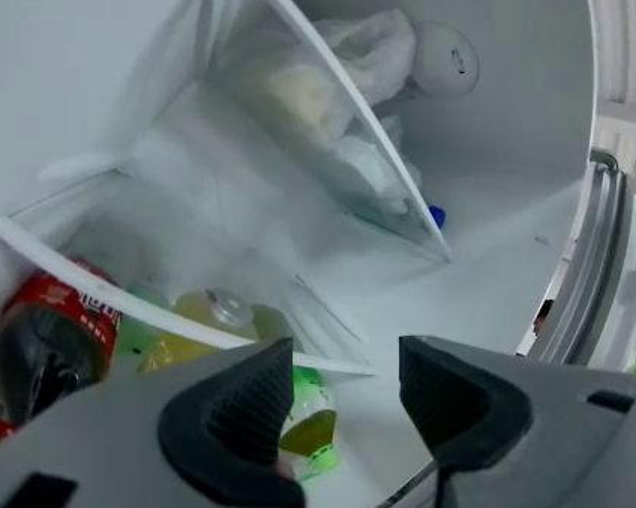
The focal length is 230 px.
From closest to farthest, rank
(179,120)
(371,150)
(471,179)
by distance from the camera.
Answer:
(371,150)
(179,120)
(471,179)

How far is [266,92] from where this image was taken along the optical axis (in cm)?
23.6

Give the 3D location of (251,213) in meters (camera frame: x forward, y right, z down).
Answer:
(0.415, -0.125, -0.074)

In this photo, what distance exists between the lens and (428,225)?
0.251 meters

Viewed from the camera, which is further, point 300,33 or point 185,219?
point 185,219

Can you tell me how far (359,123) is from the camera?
0.875ft

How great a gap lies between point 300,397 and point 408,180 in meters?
0.291

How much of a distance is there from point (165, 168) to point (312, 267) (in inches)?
13.34

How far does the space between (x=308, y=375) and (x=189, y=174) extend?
35.4 cm

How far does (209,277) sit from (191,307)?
209 mm

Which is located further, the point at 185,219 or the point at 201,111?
the point at 185,219

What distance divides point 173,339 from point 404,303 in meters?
0.304

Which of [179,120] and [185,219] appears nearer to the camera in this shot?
[179,120]

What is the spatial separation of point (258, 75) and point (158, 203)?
24.7 centimetres

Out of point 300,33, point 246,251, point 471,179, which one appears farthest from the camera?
point 246,251

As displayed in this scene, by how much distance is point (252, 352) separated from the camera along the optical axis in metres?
0.083

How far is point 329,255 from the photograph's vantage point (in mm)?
490

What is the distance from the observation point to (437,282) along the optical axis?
12.29 inches

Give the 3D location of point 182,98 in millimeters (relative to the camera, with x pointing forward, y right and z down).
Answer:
(278, -214, -229)

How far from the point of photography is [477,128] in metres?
0.281

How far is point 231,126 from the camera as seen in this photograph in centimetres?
33.6

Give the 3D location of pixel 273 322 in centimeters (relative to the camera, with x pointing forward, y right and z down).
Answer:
(43.2, -8.6, 13.2)

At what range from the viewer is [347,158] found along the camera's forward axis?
0.259 m
